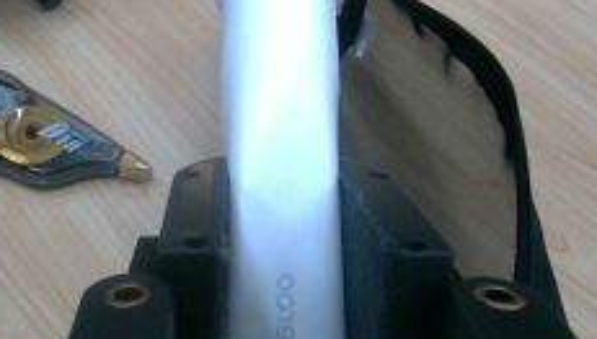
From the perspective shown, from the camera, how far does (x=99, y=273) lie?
0.21 metres

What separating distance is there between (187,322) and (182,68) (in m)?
0.23

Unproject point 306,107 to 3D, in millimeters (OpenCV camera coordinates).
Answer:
(1, -12, 113)

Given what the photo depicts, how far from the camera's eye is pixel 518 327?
69 millimetres

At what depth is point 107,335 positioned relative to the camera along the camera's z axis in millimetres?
62

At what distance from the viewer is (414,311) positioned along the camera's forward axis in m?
0.08

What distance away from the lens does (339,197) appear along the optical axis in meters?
0.11

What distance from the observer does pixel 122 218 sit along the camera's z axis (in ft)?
0.73

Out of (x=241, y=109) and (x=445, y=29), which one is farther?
(x=445, y=29)

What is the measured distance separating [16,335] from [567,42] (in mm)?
373

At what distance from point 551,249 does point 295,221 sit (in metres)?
0.21

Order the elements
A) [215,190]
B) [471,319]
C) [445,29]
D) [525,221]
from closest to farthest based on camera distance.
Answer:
1. [471,319]
2. [215,190]
3. [525,221]
4. [445,29]

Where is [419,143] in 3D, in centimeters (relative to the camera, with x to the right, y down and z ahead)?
(6.1, -1.3, 29.8)

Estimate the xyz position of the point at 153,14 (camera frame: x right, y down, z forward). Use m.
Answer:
(-0.081, -0.087, 0.308)

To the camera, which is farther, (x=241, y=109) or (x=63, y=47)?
(x=63, y=47)

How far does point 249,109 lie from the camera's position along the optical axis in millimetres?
113

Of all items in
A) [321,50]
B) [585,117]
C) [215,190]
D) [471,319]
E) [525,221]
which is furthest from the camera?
[585,117]

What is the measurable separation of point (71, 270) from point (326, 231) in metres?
0.14

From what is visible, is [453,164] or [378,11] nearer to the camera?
[378,11]

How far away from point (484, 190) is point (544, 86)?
0.11m

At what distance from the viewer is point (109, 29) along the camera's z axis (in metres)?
0.29

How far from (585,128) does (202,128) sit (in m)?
0.22

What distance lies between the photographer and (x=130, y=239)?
0.719 feet
